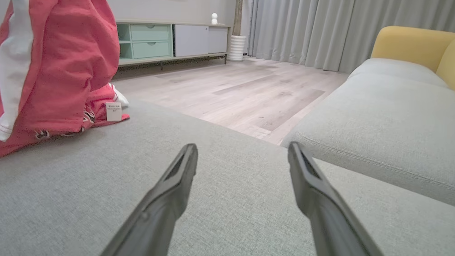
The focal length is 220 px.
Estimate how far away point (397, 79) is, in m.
1.110
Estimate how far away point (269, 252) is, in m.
0.191
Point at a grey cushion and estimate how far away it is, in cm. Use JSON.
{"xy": [84, 214], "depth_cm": 21.5}
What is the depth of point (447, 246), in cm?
21.2
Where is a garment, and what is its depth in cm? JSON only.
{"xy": [52, 40], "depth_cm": 29.0}
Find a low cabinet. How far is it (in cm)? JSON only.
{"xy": [166, 40], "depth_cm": 221.3}
